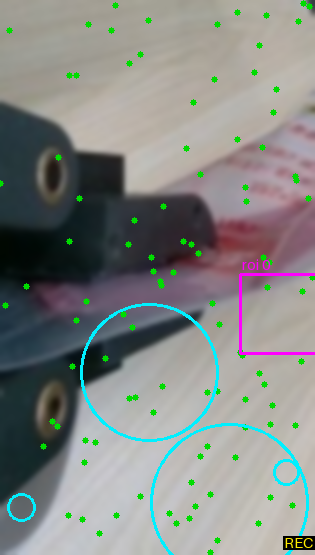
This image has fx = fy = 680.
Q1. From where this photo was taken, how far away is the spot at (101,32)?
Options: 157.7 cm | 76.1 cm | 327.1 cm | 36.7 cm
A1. 36.7 cm

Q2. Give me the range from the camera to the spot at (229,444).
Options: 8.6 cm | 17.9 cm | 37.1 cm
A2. 37.1 cm

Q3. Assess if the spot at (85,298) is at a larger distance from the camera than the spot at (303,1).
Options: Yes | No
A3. No

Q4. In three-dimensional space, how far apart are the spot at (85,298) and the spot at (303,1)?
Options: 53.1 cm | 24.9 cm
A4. 53.1 cm

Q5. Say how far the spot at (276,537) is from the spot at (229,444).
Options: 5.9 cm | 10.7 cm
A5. 5.9 cm

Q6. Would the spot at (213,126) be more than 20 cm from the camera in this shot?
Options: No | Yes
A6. Yes

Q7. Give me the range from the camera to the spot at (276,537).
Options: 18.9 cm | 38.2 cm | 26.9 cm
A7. 38.2 cm

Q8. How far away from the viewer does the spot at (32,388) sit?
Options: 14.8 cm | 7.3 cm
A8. 7.3 cm

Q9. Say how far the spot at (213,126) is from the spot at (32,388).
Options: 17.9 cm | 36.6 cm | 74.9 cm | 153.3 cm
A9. 36.6 cm

